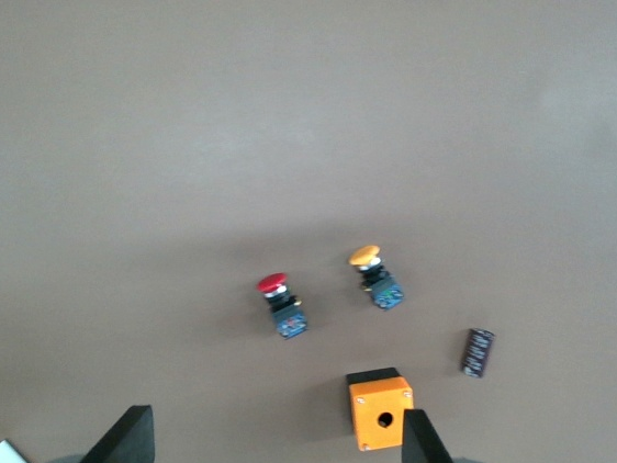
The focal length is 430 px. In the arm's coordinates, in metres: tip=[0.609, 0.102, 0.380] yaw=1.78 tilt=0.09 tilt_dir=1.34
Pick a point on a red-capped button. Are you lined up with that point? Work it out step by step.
Red-capped button: at (271, 282)
Going straight down, the gripper lands at: (274, 265)
Gap right in the image ~ -0.003 m
Gap up in the image ~ -0.019 m
Image right, in the arm's axes = (cos(yaw), sin(yaw)) = (cos(1.78), sin(1.78)) = (-0.208, 0.978)
Image up, in the arm's axes = (-sin(yaw), cos(yaw)) = (-0.978, -0.208)
Move = gap right * image right + gap up * image up = -0.003 * (-0.208, 0.978) + (-0.019) * (-0.978, -0.208) = (0.019, 0.001) m
Target = tip + move = (0.609, 0.102) + (0.019, 0.001) = (0.628, 0.103) m
Distance to move = sqrt(0.019**2 + 0.001**2) = 0.019 m
Lined up (within 0.02 m)? 0.019 < 0.02, so yes
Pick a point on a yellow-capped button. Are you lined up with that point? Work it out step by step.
Yellow-capped button: at (367, 252)
Going straight down, the gripper lands at: (274, 265)
Gap right in the image ~ 0.116 m
Gap up in the image ~ 0.016 m
Image right, in the arm's axes = (cos(yaw), sin(yaw)) = (cos(1.78), sin(1.78)) = (-0.208, 0.978)
Image up, in the arm's axes = (-sin(yaw), cos(yaw)) = (-0.978, -0.208)
Move = gap right * image right + gap up * image up = 0.116 * (-0.208, 0.978) + 0.016 * (-0.978, -0.208) = (-0.040, 0.110) m
Target = tip + move = (0.609, 0.102) + (-0.040, 0.110) = (0.569, 0.212) m
Distance to move = sqrt((-0.040)**2 + 0.110**2) = 0.117 m
Lined up (within 0.02 m)? 0.117 >= 0.02, so no
